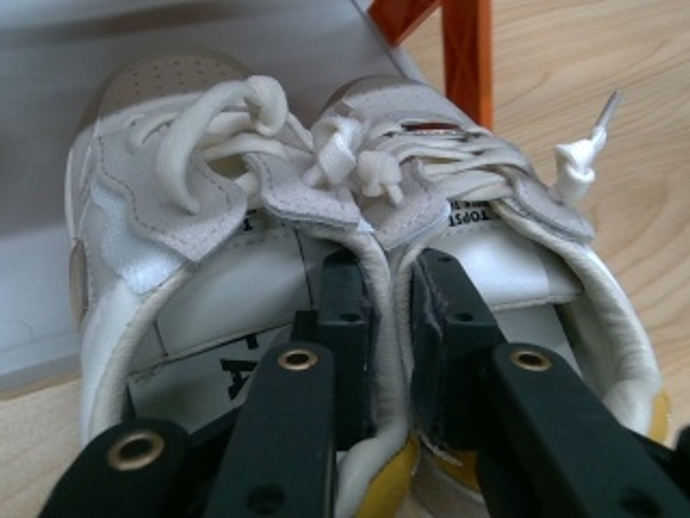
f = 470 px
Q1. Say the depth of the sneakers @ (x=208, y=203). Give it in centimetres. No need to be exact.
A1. 9 centimetres

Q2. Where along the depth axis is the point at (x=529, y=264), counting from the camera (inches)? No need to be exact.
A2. 4 inches

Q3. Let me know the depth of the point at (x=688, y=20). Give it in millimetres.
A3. 349 millimetres

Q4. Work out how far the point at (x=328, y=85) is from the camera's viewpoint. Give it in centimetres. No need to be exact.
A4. 26 centimetres

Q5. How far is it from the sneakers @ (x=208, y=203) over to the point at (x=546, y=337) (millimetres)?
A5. 92 millimetres

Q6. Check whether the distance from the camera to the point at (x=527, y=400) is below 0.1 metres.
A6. yes

